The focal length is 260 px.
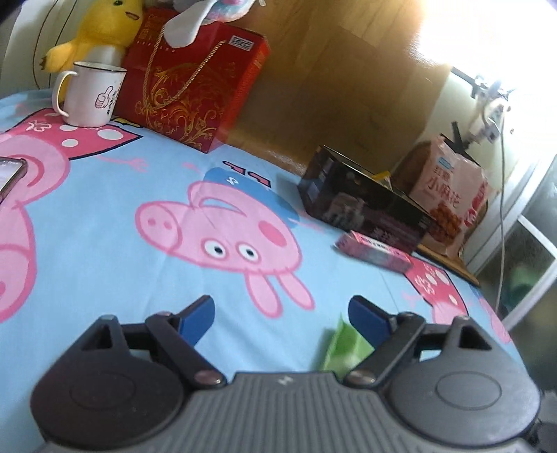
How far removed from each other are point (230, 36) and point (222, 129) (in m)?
0.15

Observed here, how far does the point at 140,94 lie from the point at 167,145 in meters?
0.11

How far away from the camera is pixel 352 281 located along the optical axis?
10.36 inches

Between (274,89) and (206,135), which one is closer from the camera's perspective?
(206,135)

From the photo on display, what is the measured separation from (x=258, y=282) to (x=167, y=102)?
307 millimetres

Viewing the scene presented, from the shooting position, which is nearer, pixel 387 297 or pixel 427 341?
pixel 427 341

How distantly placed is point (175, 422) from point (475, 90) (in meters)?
0.74

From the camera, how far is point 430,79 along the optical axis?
1.331ft

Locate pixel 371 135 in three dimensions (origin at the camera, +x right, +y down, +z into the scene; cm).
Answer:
(17.7, -21.5, 48.3)

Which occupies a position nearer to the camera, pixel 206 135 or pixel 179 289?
pixel 179 289

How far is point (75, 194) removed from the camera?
0.518ft

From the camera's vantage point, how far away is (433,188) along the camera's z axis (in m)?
0.49

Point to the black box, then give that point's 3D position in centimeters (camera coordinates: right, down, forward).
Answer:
[362, 204], at (10.5, -4.8, 34.0)

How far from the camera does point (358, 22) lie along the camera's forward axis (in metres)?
0.35

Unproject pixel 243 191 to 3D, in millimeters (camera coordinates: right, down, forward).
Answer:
(-50, -58, 306)

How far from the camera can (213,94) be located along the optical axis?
31.8 centimetres

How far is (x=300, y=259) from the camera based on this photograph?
0.25m

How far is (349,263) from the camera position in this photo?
0.946ft
